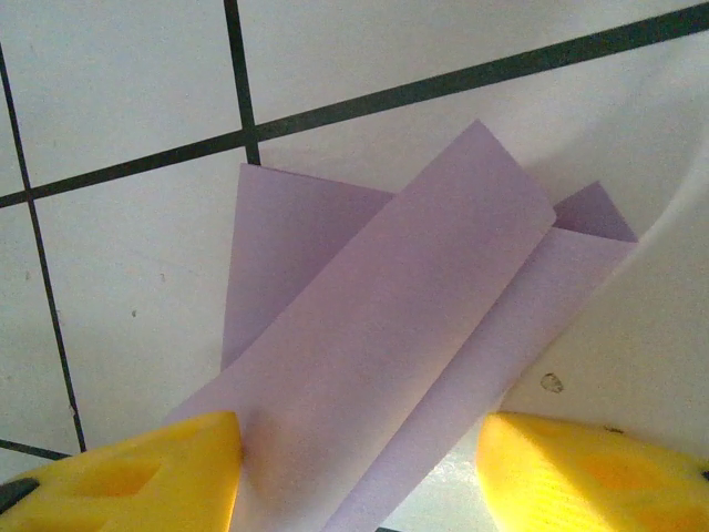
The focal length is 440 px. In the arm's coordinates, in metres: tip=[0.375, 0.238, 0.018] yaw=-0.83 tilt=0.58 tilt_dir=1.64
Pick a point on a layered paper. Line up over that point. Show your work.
Layered paper: at (388, 333)
Spot straight below the gripper: (363, 432)
Error right in the picture ≈ 0.010 m
Error up in the picture ≈ 0.025 m
Picture right, in the arm's axes = (cos(yaw), sin(yaw)) = (cos(-0.83), sin(-0.83)) = (0.675, -0.738)
Picture up, in the arm's axes = (-sin(yaw), cos(yaw)) = (0.738, 0.675)
Move = error right × picture right + error up × picture up = 0.010 × (0.675, -0.738) + 0.025 × (0.738, 0.675) = (0.025, 0.009) m
Target = tip + move = (0.375, 0.238) + (0.025, 0.009) = (0.400, 0.247) m
Length of the move = √(0.025² + 0.009²) = 0.027 m
Lined up before moving (within 0.02 m)? 0.027 ≥ 0.02, so no
